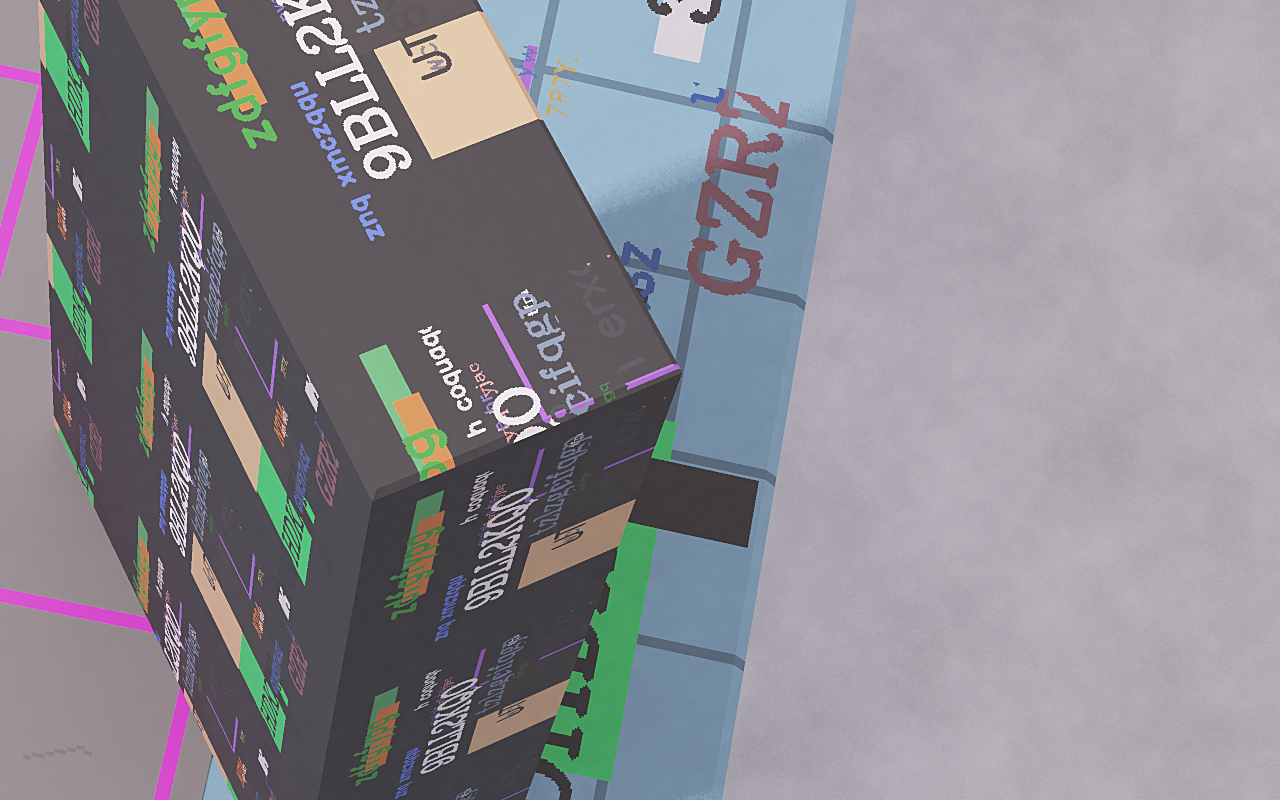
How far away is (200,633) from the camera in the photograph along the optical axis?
48.1 centimetres

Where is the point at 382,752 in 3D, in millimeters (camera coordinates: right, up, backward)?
(-34, -46, -442)

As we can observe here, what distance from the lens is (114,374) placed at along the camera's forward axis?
465 millimetres

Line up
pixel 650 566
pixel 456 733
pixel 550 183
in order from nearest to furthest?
1. pixel 550 183
2. pixel 456 733
3. pixel 650 566

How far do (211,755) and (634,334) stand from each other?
17.3 centimetres

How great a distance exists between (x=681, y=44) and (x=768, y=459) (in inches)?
3.07

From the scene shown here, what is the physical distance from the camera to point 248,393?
39.0 centimetres

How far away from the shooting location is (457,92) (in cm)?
37.5

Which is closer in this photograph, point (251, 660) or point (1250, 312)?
point (251, 660)

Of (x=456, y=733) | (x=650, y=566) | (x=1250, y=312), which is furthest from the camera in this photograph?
(x=1250, y=312)

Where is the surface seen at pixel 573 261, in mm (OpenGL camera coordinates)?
(-7, 15, -368)

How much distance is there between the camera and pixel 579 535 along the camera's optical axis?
1.311ft

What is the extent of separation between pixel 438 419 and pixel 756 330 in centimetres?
20.4

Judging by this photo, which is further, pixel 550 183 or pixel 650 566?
pixel 650 566

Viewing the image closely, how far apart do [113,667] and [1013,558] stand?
0.750 m

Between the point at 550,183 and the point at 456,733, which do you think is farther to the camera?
the point at 456,733

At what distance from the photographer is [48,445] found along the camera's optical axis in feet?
1.741

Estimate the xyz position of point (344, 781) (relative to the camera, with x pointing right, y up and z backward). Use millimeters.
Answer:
(-39, -51, -446)

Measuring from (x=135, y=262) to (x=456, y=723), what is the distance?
0.076 m

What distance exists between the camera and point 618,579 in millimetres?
535

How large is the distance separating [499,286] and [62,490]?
0.593 feet

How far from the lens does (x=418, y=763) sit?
45.6 centimetres

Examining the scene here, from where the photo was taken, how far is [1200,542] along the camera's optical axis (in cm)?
124.8
